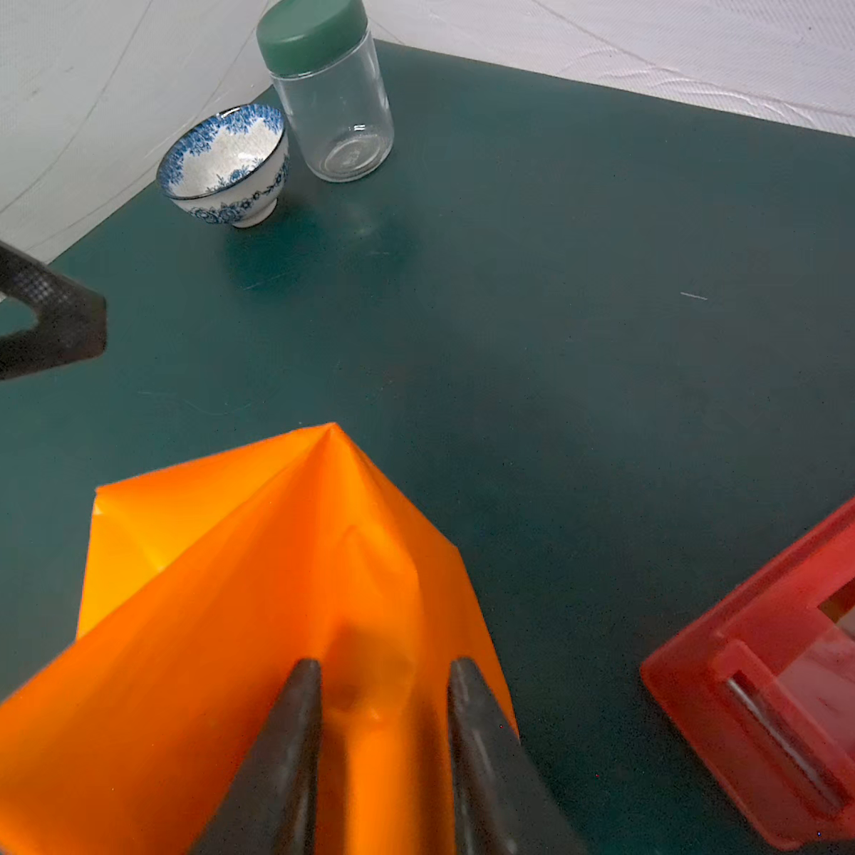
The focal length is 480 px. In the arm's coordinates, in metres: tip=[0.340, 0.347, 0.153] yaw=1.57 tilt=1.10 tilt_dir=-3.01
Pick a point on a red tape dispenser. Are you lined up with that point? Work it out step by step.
Red tape dispenser: pixel (831, 704)
Where the gripper would land if lowered straight down: (375, 686)
Gap right in the image ≈ 0.108 m
Gap up in the image ≈ 0.000 m
Image right, in the arm's axes = (cos(yaw), sin(yaw)) = (cos(1.57), sin(1.57)) = (0.001, 1.000)
Image up, in the arm's axes = (-sin(yaw), cos(yaw)) = (-1.000, 0.001)
Move = gap right × image right + gap up × image up = 0.108 × (0.001, 1.000) + 0.000 × (-1.000, 0.001) = (0.000, 0.108) m
Target = tip + move = (0.340, 0.347) + (0.000, 0.108) = (0.340, 0.455) m
Length of the move = √(0.000² + 0.108²) = 0.108 m
Lined up (within 0.02 m)? 0.108 ≥ 0.02, so no
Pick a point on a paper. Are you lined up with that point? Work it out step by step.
Paper: pixel (230, 592)
Where the gripper would land if lowered straight down: (375, 686)
Gap right in the image ≈ -0.023 m
Gap up in the image ≈ 0.013 m
Image right, in the arm's axes = (cos(yaw), sin(yaw)) = (cos(1.57), sin(1.57)) = (0.001, 1.000)
Image up, in the arm's axes = (-sin(yaw), cos(yaw)) = (-1.000, 0.001)
Move = gap right × image right + gap up × image up = -0.023 × (0.001, 1.000) + 0.013 × (-1.000, 0.001) = (-0.013, -0.023) m
Target = tip + move = (0.340, 0.347) + (-0.013, -0.023) = (0.327, 0.324) m
Length of the move = √((-0.013)² + (-0.023)²) = 0.026 m
Lined up (within 0.02 m)? 0.026 ≥ 0.02, so no
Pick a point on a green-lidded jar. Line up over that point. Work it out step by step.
Green-lidded jar: pixel (332, 97)
Where the gripper would land if lowered straight down: (375, 686)
Gap right in the image ≈ -0.047 m
Gap up in the image ≈ 0.382 m
Image right, in the arm's axes = (cos(yaw), sin(yaw)) = (cos(1.57), sin(1.57)) = (0.001, 1.000)
Image up, in the arm's axes = (-sin(yaw), cos(yaw)) = (-1.000, 0.001)
Move = gap right × image right + gap up × image up = -0.047 × (0.001, 1.000) + 0.382 × (-1.000, 0.001) = (-0.382, -0.047) m
Target = tip + move = (0.340, 0.347) + (-0.382, -0.047) = (-0.042, 0.300) m
Length of the move = √((-0.382)² + (-0.047)²) = 0.385 m
Already lined up (within 0.02 m)? 0.385 ≥ 0.02, so no
